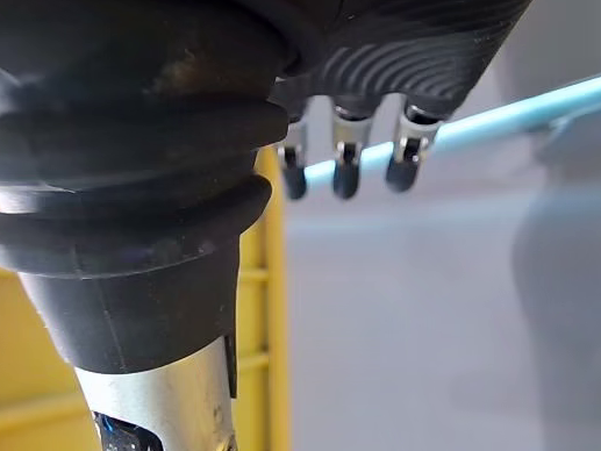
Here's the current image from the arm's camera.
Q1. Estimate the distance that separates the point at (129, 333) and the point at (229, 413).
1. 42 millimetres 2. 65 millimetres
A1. 1

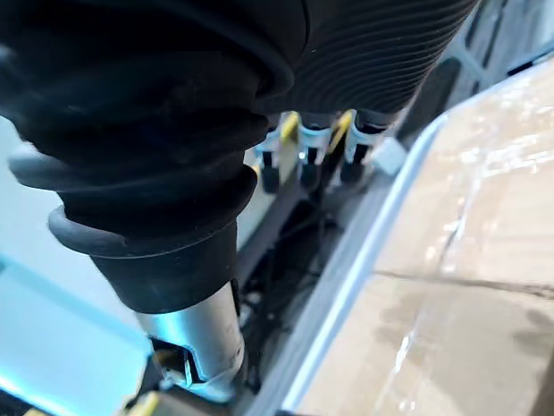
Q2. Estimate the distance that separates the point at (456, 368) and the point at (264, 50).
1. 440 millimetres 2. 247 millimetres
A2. 2

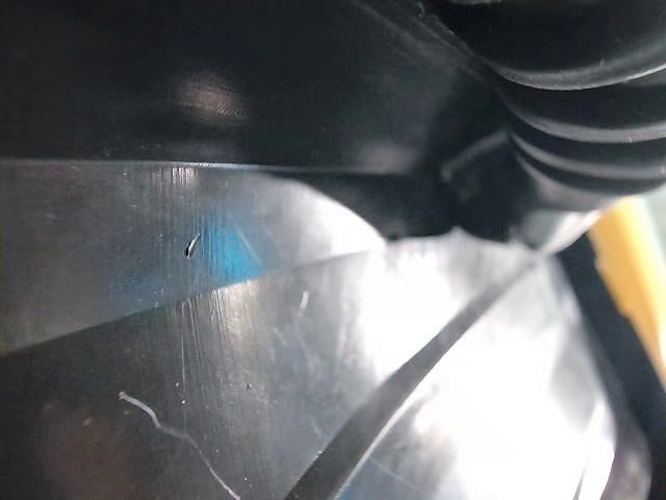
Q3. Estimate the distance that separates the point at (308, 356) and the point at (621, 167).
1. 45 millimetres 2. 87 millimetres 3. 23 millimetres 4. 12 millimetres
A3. 2

